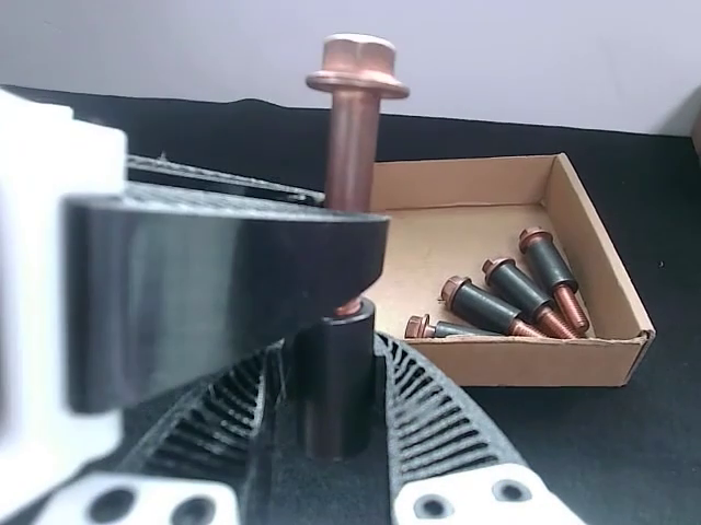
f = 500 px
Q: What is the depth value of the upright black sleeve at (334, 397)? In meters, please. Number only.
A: 0.117
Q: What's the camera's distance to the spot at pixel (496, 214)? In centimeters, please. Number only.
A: 35.6
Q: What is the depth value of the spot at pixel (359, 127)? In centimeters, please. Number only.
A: 10.1
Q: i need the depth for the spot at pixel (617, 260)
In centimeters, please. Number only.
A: 25.8
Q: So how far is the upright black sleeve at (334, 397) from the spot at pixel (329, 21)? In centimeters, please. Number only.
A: 40.0
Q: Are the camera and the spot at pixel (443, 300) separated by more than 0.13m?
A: yes
